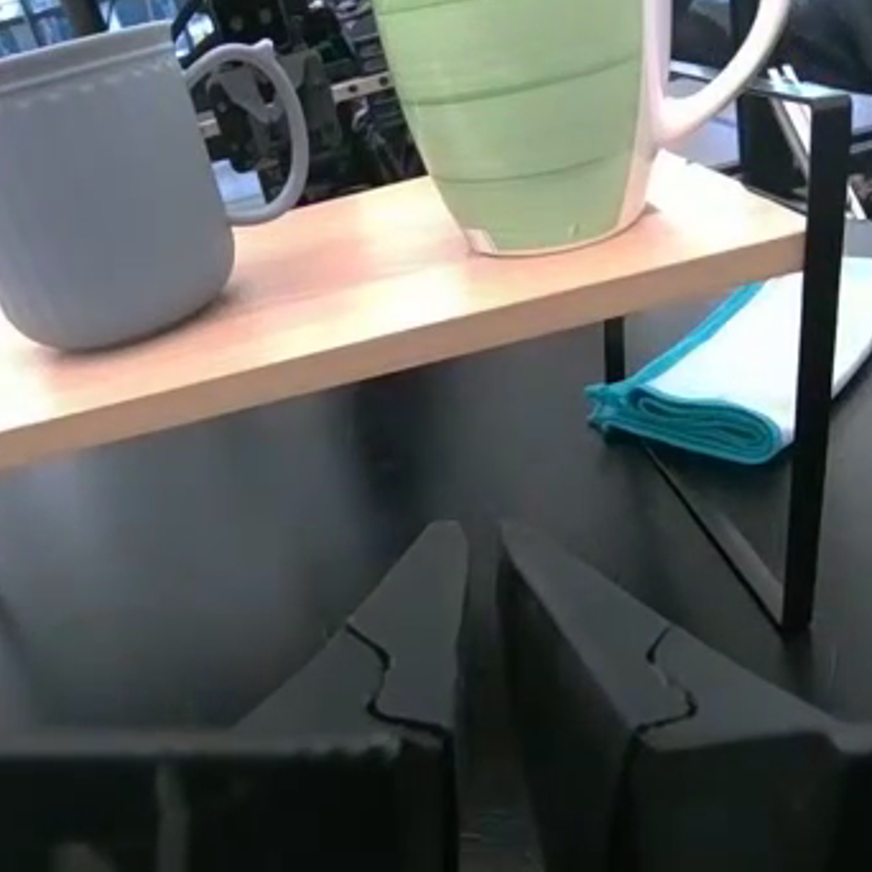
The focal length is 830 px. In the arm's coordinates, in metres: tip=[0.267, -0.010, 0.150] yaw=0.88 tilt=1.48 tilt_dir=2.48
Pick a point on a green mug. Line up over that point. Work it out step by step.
Green mug: pixel (529, 34)
Spot straight below the gripper: below the image
Error right in the image ≈ 0.035 m
Error up in the image ≈ 0.149 m
Image right, in the arm's axes = (cos(yaw), sin(yaw)) = (cos(0.88), sin(0.88)) = (0.637, 0.771)
Image up, in the arm's axes = (-sin(yaw), cos(yaw)) = (-0.771, 0.637)
Move = error right × image right + error up × image up = 0.035 × (0.637, 0.771) + 0.149 × (-0.771, 0.637) = (-0.093, 0.122) m
New position = tip + move = (0.267, -0.010) + (-0.093, 0.122) = (0.174, 0.112) m
Length of the move = √((-0.093)² + 0.122²) = 0.153 m
Lined up before the move (within 0.02 m)? 0.153 ≥ 0.02, so no
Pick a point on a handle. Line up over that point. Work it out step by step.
Handle: pixel (687, 110)
Spot straight below the gripper: below the image
Error right in the image ≈ 0.081 m
Error up in the image ≈ 0.178 m
Image right, in the arm's axes = (cos(yaw), sin(yaw)) = (cos(0.88), sin(0.88)) = (0.637, 0.771)
Image up, in the arm's axes = (-sin(yaw), cos(yaw)) = (-0.771, 0.637)
Move = error right × image right + error up × image up = 0.081 × (0.637, 0.771) + 0.178 × (-0.771, 0.637) = (-0.086, 0.176) m
New position = tip + move = (0.267, -0.010) + (-0.086, 0.176) = (0.181, 0.166) m
Length of the move = √((-0.086)² + 0.176²) = 0.196 m
Lined up before the move (within 0.02 m)? 0.196 ≥ 0.02, so no
